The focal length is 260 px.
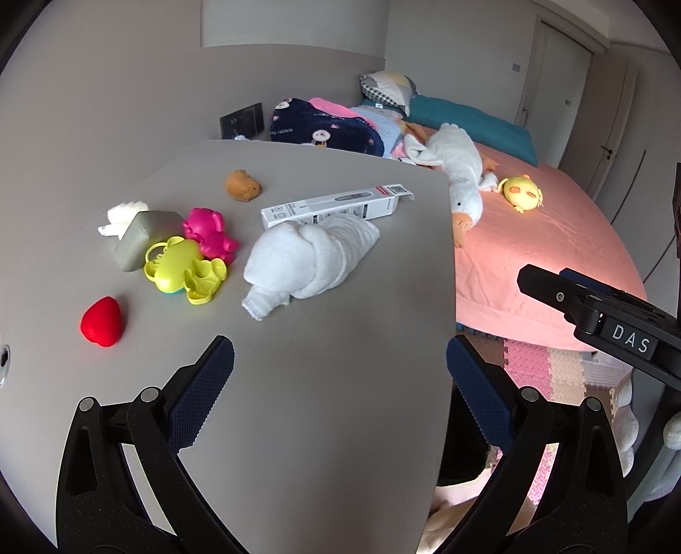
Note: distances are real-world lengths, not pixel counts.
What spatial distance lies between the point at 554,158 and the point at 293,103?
4449mm

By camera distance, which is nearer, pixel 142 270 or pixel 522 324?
pixel 142 270

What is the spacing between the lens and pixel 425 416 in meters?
0.146

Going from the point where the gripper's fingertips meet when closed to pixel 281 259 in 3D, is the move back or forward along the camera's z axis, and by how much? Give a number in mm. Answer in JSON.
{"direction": "forward", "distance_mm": 28}

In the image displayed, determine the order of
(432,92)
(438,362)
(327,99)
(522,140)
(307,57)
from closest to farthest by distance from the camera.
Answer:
(438,362) → (307,57) → (327,99) → (522,140) → (432,92)

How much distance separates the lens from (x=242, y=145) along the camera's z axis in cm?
43.0

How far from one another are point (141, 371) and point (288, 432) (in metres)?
0.119

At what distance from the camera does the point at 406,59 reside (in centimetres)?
198.7

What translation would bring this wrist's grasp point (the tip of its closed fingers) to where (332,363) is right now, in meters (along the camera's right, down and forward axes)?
(-0.006, 0.027, 0.038)

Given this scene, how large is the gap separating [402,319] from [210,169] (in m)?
0.359

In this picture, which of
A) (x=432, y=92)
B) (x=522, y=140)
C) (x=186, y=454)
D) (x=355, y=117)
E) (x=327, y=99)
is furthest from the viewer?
(x=432, y=92)

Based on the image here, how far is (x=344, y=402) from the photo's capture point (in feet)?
0.495

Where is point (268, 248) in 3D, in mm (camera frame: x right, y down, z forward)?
(-46, -14, 162)

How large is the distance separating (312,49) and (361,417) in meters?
1.086

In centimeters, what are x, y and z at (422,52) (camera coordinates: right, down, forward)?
(82.4, -223.0, 188.6)

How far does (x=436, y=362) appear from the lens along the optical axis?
0.173 meters

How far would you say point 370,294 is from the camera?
213mm

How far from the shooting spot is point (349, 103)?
1.358 m

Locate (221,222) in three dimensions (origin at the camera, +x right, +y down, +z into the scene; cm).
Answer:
(-10.9, -4.4, 21.6)

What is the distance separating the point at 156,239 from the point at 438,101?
2.029 m

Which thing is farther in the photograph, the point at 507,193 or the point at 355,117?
the point at 507,193

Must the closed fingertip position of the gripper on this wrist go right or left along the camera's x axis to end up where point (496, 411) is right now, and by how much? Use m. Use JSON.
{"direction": "right", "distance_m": 0.048}

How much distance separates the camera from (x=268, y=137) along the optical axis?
26.54 inches

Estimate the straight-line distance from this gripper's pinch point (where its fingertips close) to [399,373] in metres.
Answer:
0.064

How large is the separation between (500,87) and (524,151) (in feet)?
3.964

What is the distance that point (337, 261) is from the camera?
16.0 cm

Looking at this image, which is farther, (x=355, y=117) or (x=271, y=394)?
(x=355, y=117)
